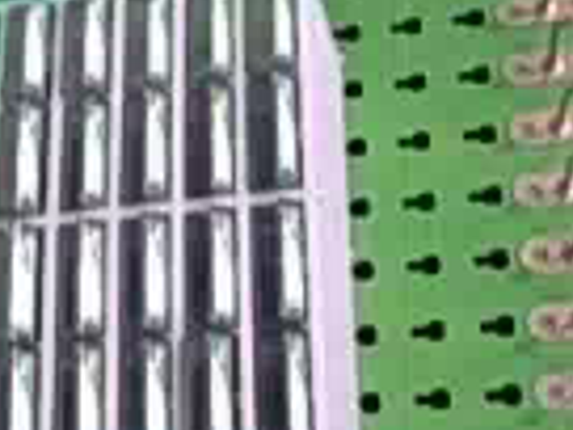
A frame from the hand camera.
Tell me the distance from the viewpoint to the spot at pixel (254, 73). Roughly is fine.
59 cm.
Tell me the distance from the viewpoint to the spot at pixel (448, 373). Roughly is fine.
66 cm.
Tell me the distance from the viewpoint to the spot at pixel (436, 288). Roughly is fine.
68 cm.
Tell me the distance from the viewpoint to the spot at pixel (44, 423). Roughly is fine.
54 cm.
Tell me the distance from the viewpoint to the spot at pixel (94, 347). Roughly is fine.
55 cm.
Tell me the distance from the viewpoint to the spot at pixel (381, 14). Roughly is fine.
76 cm.
